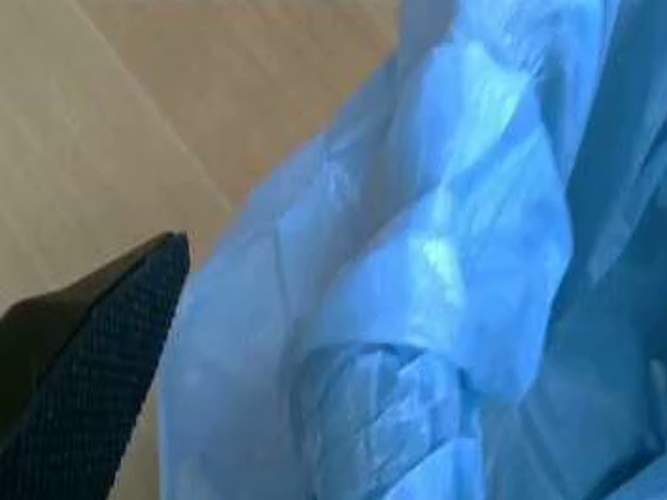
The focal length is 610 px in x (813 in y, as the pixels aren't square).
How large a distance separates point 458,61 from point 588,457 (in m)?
0.209

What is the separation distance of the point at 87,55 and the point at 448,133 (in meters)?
0.333

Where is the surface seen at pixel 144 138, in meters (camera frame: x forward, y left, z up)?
(0.373, 0.112, 0.050)

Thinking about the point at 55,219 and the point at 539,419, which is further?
the point at 55,219

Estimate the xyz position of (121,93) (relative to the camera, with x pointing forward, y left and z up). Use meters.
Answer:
(0.382, 0.128, 0.072)

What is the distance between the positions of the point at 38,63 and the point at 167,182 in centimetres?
10.3

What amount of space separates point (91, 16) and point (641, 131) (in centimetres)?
34.2

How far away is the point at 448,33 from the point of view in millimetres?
120

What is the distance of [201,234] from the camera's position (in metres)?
0.357

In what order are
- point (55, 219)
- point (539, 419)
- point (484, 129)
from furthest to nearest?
1. point (55, 219)
2. point (539, 419)
3. point (484, 129)

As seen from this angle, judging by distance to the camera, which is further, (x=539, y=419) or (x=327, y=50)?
(x=327, y=50)

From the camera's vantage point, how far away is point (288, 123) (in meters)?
0.374

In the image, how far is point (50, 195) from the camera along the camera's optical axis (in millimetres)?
363

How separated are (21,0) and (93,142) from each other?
3.65 inches

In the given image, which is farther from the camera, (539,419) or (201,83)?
(201,83)

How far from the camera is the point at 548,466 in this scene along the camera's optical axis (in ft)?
0.902

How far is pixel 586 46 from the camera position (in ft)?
0.421

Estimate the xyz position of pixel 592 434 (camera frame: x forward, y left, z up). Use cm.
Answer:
(27.4, -12.2, -6.5)

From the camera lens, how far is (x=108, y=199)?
0.362 meters

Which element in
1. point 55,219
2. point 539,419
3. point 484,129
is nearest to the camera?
point 484,129

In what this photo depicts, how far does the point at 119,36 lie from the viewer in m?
0.393

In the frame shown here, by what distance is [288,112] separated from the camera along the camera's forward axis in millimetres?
377

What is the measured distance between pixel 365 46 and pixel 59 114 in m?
0.189
